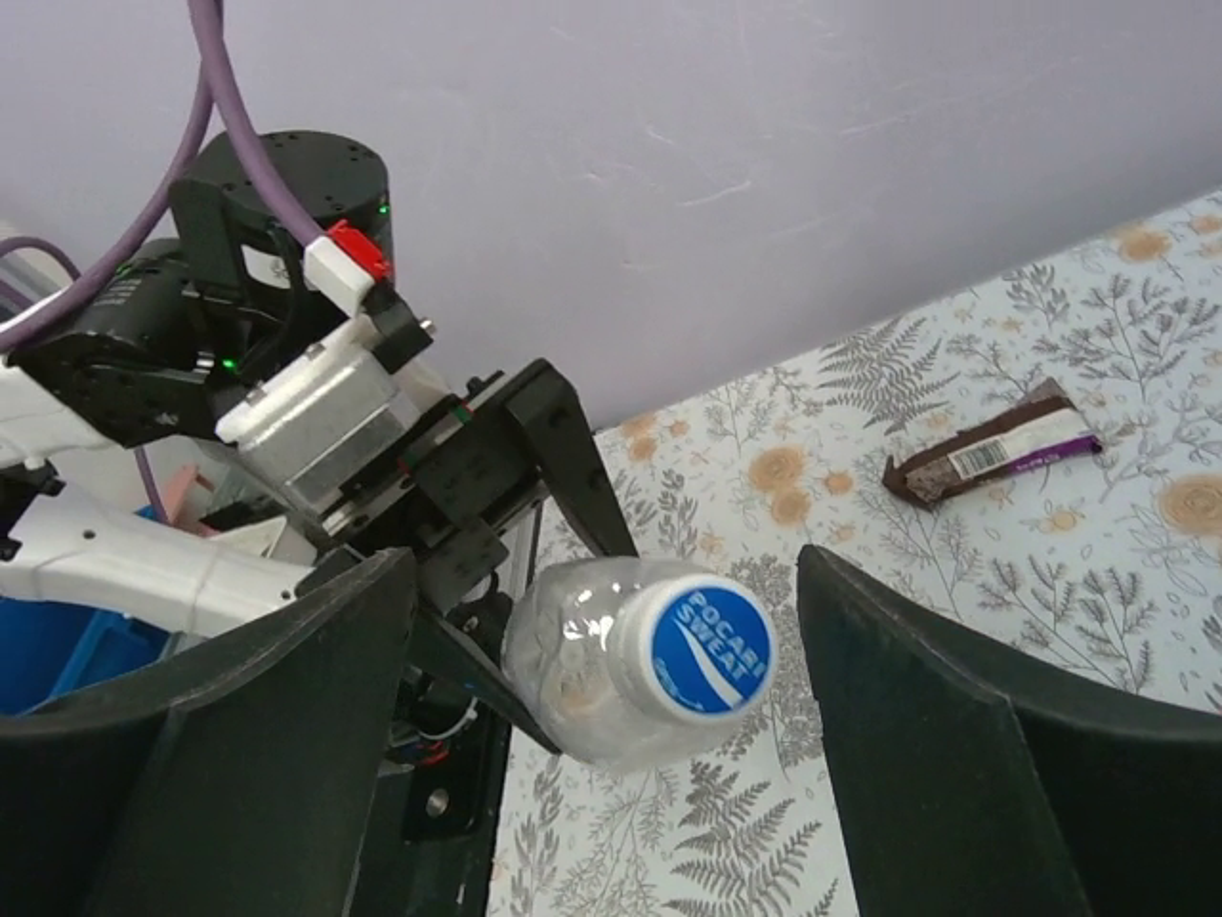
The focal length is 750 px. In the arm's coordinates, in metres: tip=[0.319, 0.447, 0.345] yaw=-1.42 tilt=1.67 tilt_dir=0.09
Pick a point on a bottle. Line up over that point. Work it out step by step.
Bottle: pixel (638, 660)
Where the gripper would land: (662, 626)
Error right in the image ≈ -0.007 m
Error up in the image ≈ -0.006 m
Image right, in the arm's axes = (cos(yaw), sin(yaw)) = (cos(-1.42), sin(-1.42)) = (0.150, -0.989)
Image up, in the arm's axes = (-sin(yaw), cos(yaw)) = (0.989, 0.150)
Move = error right × image right + error up × image up = -0.007 × (0.150, -0.989) + (-0.006) × (0.989, 0.150) = (-0.007, 0.006) m
New position = tip + move = (0.319, 0.447) + (-0.007, 0.006) = (0.312, 0.453) m
Length of the move = √((-0.007)² + 0.006²) = 0.009 m
Already lined up (within 0.02 m)? 0.009 < 0.02, so yes
